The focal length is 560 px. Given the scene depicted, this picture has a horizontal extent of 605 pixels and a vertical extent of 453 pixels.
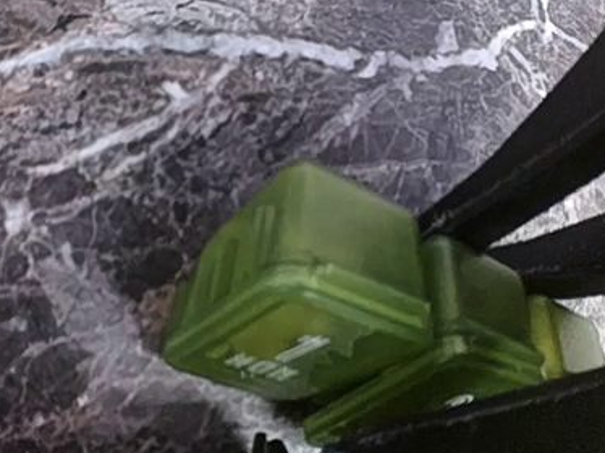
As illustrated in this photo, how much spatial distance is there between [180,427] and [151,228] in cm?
3.7

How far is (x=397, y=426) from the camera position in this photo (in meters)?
0.087

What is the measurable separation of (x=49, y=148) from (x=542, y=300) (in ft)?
0.325

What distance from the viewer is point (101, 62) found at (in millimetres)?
98

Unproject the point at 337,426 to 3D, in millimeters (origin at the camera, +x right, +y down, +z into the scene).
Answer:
(7, 35, 95)

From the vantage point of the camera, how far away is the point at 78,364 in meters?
0.089

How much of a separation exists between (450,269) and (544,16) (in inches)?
5.47

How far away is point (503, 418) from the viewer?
0.070 meters

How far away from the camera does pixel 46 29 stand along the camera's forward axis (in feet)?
0.305

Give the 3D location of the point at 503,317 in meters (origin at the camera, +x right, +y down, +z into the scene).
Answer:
(0.033, 0.015, 0.087)

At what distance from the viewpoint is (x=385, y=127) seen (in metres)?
0.131

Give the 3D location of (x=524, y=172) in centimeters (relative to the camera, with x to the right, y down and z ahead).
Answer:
(3.8, -0.8, 8.8)

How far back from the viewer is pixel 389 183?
129 mm

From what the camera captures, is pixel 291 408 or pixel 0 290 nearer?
pixel 0 290

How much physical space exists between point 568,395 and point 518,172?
0.132ft

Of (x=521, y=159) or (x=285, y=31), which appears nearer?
(x=521, y=159)

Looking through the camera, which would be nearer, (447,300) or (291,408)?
(447,300)

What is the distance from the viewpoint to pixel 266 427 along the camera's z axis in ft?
0.345

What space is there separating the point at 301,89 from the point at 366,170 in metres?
0.024

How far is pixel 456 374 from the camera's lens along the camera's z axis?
0.269 ft

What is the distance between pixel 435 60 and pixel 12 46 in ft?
0.350
